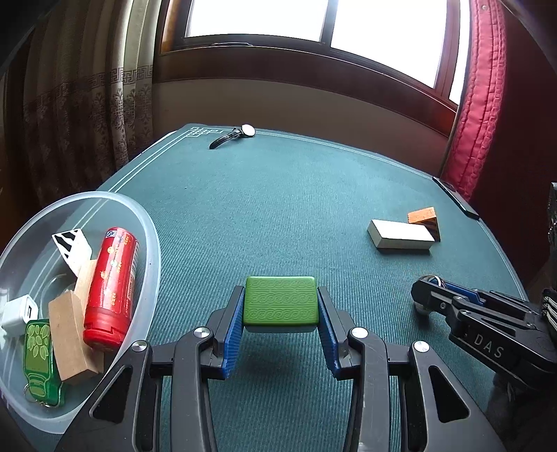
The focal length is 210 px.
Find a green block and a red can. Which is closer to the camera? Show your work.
Green block: pixel (273, 300), depth ≈ 10.6 cm
Red can: pixel (107, 321), depth ≈ 8.3 cm
Depths: 8.3 < 10.6
Closer: red can
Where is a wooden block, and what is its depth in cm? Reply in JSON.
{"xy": [426, 217], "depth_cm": 24.1}
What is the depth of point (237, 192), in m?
0.246
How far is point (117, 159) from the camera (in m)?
0.530
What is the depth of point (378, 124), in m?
0.569
